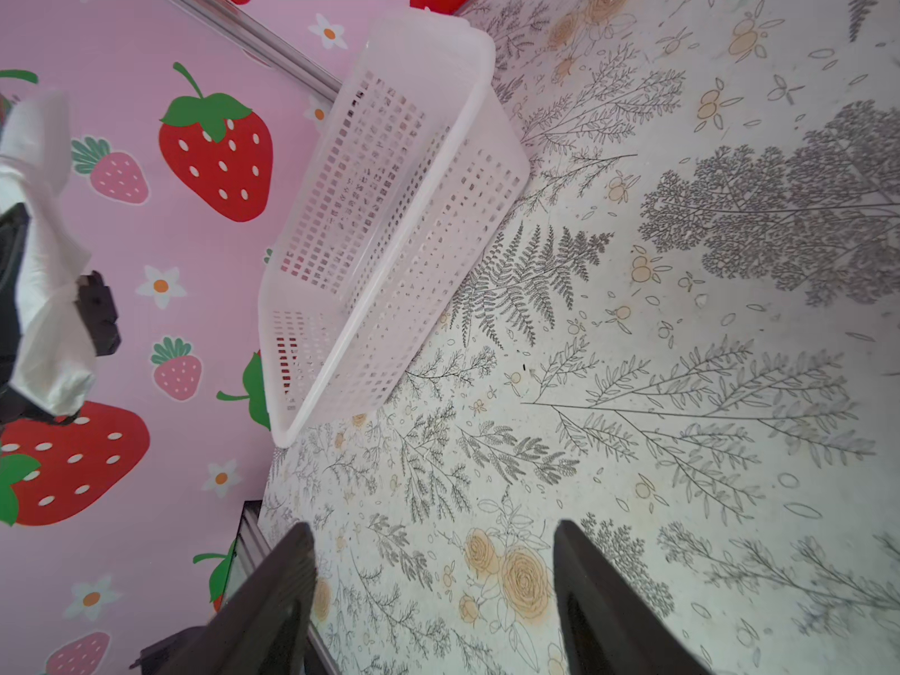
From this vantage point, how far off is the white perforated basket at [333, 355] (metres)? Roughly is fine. 0.30
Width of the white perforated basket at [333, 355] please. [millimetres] 327
